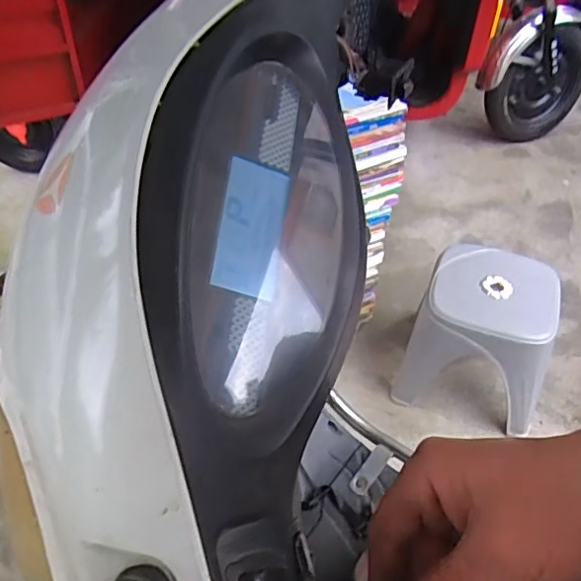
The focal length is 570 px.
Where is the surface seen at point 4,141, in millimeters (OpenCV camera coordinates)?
(-880, -458, 1769)

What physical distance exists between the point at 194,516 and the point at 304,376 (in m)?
0.096

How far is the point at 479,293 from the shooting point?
3.943ft

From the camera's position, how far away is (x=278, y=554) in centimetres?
26.3

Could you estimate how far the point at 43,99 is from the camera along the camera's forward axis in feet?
5.277

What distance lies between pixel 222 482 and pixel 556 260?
1610 millimetres

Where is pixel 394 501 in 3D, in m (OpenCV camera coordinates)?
(0.049, 0.098, 0.268)

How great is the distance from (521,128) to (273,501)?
1975 mm

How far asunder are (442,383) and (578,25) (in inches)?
59.91

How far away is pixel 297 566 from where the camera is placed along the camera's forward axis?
0.270m

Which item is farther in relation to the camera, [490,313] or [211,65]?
[490,313]

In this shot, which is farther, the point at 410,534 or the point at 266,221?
the point at 266,221

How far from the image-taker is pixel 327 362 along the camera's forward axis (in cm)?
31.7

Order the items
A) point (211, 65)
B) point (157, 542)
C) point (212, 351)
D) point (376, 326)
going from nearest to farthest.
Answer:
point (157, 542) < point (212, 351) < point (211, 65) < point (376, 326)

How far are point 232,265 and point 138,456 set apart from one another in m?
0.117

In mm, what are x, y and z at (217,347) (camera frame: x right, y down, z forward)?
(-37, 29, 295)

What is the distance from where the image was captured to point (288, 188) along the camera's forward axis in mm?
352

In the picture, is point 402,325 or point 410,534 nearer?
point 410,534

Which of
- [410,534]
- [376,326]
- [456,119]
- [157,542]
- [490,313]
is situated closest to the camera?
[157,542]

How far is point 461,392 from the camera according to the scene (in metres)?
1.279

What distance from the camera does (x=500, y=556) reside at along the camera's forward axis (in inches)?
8.96

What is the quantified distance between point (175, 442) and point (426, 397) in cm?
111.0

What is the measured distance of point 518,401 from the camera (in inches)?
49.55
